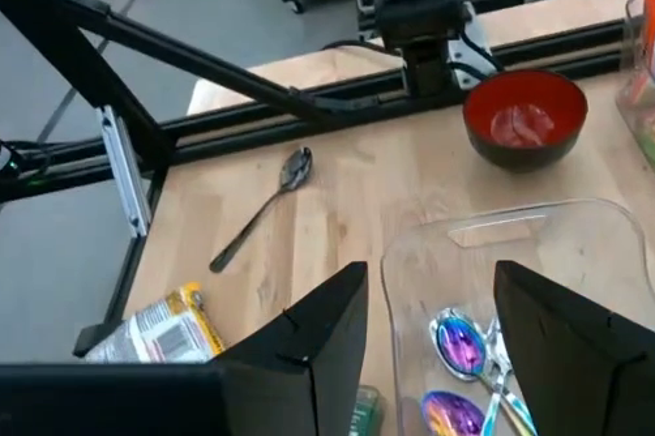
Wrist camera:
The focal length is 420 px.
If the image were cropped to keep only x < width / 2, would the yellow food packet at (168, 334) be cut out?

no

Cropping away the half of the image without the red bowl at (525, 106), which half would be kept, right or left?

right

Looking at this photo's reflection in a mirror, which side of the picture is the red bowl at (525, 106) on, left or right?

left

